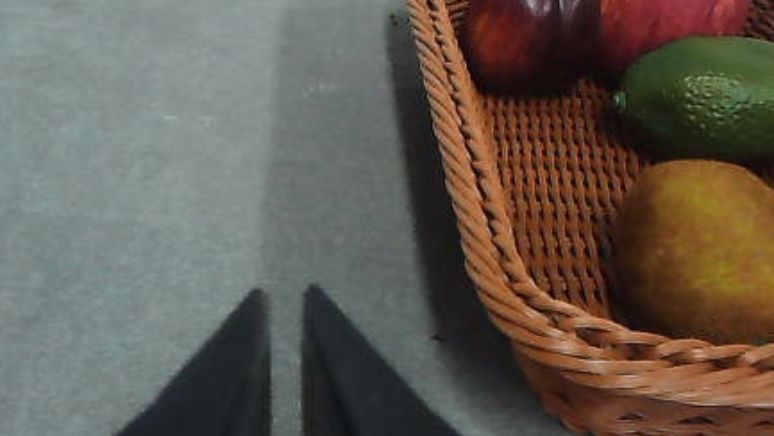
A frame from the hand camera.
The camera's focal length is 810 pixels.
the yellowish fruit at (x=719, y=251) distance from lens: 24.8 centimetres
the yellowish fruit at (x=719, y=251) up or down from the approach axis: down
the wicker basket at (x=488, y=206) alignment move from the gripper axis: right: 5.9 centimetres and down: 3.9 centimetres
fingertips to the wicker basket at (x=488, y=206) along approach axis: 11.3 centimetres
